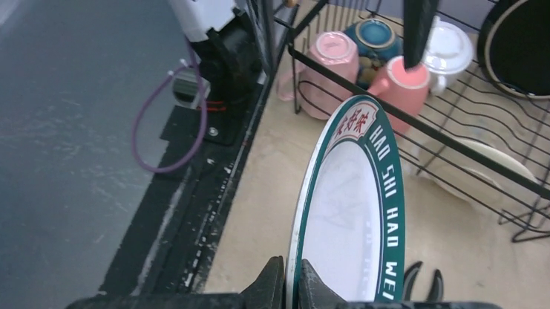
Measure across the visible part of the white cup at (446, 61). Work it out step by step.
Actual span: about 11.5 cm
Endpoints: (437, 94), (456, 27)
Span in pixels = sqrt((456 - 437)^2 + (94 - 27)^2) = 70 px
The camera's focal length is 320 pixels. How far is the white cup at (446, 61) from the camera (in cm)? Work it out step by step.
Depth = focal length * actual span / span in pixels = 320 * 11.5 / 70 = 52.6 cm
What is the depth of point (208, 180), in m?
0.493
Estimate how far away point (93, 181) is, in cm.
48.4
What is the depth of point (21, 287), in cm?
42.4
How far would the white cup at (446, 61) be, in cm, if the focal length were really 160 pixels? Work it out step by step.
Depth = focal length * actual span / span in pixels = 160 * 11.5 / 70 = 26.3 cm
